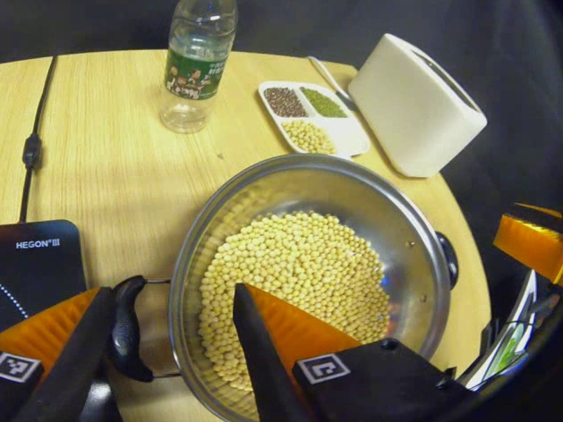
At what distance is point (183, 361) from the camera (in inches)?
5.25

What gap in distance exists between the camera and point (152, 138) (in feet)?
0.94

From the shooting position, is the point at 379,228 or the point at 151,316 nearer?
the point at 151,316

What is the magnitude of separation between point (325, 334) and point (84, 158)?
279mm

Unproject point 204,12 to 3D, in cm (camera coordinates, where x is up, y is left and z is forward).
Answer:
(18.8, 4.7, 18.0)

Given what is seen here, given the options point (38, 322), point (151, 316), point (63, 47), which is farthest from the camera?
point (63, 47)

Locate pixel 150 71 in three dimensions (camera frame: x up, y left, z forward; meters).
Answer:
(0.240, 0.181, 0.347)

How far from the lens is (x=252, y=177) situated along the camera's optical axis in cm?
22.0

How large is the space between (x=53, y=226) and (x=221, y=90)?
0.32 meters

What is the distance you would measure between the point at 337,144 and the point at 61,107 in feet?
1.23

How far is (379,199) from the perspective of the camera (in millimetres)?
286

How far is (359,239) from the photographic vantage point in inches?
12.07

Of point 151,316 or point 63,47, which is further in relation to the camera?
point 63,47

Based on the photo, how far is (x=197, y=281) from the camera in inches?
8.26

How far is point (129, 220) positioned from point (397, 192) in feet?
0.87

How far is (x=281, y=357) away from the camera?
0.313 feet

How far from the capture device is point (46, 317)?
0.09m

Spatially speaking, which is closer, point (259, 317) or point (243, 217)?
point (259, 317)

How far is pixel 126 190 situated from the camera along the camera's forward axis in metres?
0.24

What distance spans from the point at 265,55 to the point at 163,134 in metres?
0.34

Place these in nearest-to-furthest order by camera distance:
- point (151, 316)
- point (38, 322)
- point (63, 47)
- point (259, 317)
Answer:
point (38, 322) → point (259, 317) → point (151, 316) → point (63, 47)

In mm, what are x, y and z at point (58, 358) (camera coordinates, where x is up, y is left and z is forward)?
(-63, 66, 64)

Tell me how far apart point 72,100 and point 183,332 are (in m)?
0.33
